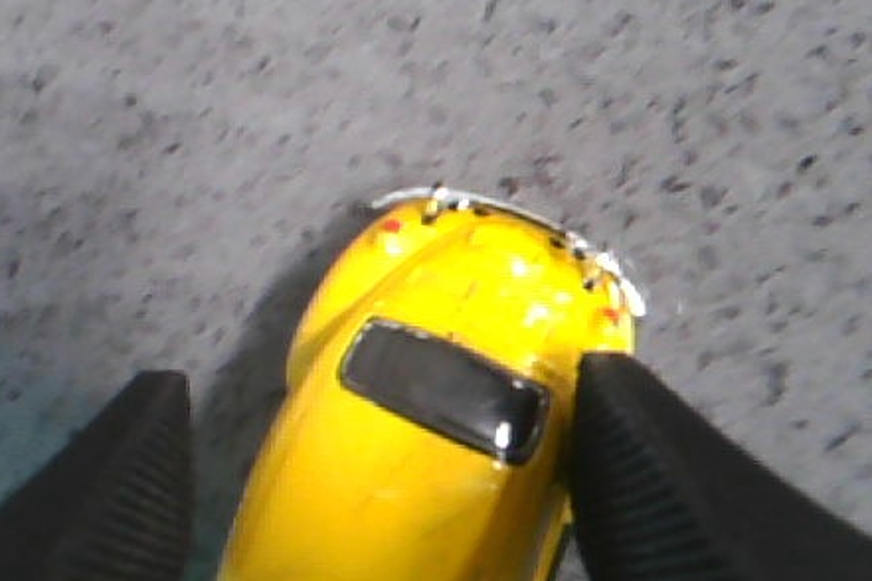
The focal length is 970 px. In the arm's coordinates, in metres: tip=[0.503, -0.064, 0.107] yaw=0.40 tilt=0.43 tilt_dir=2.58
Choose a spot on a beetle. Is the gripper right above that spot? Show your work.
Beetle: at (424, 516)
Where the gripper would land: (402, 454)
Gap right in the image ≈ 0.005 m
Gap up in the image ≈ -0.003 m
Image right, in the arm's axes = (cos(yaw), sin(yaw)) = (cos(0.40), sin(0.40)) = (0.921, 0.389)
Image up, in the arm's axes = (-sin(yaw), cos(yaw)) = (-0.389, 0.921)
Move = gap right · image right + gap up · image up = 0.005 · (0.921, 0.389) + (-0.003) · (-0.389, 0.921) = (0.006, -0.001) m
New position = tip + move = (0.503, -0.064) + (0.006, -0.001) = (0.509, -0.065) m
Length of the move = √(0.006² + (-0.001)²) = 0.006 m
Lined up (within 0.02 m)? 0.006 < 0.02, so yes
